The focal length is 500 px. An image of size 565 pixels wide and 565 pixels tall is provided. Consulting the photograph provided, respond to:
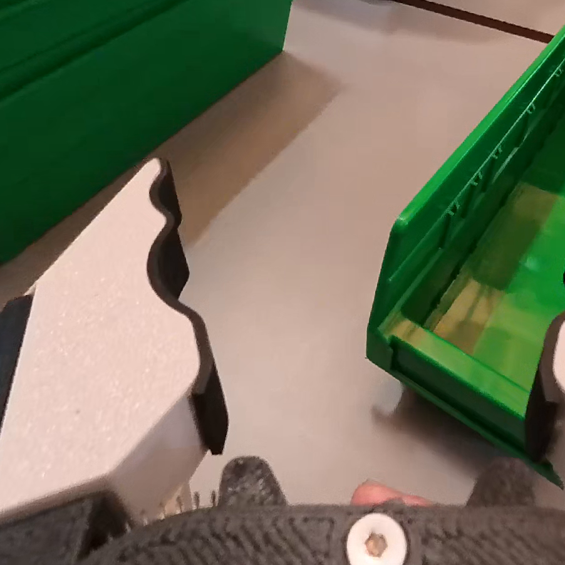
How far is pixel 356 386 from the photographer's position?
251 mm

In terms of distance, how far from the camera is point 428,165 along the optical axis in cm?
33.2

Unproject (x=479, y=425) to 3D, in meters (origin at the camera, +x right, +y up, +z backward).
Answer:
(0.082, -0.057, -0.208)

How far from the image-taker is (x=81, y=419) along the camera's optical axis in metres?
0.075

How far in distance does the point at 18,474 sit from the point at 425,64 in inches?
16.57

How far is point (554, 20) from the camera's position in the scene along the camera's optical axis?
43.5 centimetres

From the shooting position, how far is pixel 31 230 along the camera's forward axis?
301mm

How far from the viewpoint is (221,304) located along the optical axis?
283mm

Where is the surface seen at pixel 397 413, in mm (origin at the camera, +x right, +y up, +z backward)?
(56, -59, -243)

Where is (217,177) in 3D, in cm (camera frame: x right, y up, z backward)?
(-3.9, 7.1, -33.6)

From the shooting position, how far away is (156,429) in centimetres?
7.2

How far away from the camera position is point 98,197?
0.327 meters

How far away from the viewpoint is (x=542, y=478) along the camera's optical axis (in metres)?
0.221

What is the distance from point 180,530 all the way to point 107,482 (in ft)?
0.047
